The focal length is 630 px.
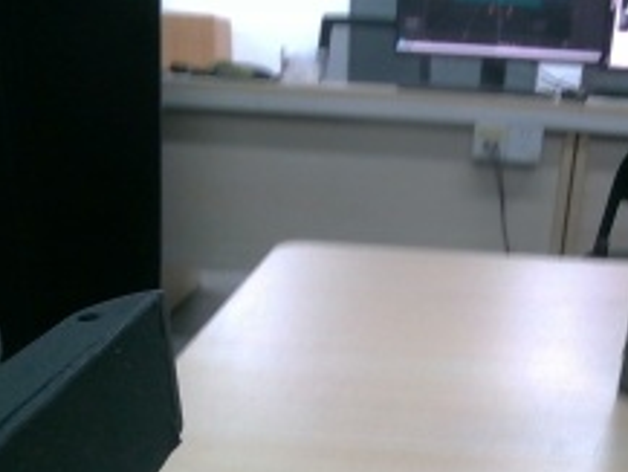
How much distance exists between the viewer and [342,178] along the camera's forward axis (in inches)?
64.45

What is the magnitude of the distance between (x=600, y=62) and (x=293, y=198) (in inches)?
37.49

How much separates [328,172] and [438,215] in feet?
0.996

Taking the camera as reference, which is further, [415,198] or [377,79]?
[377,79]

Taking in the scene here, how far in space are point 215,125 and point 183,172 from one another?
148 millimetres

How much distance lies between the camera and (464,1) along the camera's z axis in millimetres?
1768

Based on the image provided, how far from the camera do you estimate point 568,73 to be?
6.054 feet

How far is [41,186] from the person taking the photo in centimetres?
135.3

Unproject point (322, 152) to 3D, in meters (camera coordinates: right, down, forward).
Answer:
(0.029, -0.211, 1.629)

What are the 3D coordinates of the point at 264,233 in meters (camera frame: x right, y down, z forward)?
(-0.121, -0.006, 1.708)

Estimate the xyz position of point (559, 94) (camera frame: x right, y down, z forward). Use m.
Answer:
(0.658, -0.381, 1.624)

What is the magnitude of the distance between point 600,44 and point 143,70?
4.014 ft

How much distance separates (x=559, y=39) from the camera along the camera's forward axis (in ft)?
5.692

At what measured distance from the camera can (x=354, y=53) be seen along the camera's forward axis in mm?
2343

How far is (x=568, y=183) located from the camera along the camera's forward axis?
59.04 inches

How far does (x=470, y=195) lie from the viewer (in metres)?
1.585

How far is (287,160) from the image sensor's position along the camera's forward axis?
1.650 metres

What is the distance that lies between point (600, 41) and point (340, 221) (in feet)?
2.968

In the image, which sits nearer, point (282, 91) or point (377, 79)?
point (282, 91)

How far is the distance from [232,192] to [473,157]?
0.624 meters

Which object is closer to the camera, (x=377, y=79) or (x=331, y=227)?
(x=331, y=227)
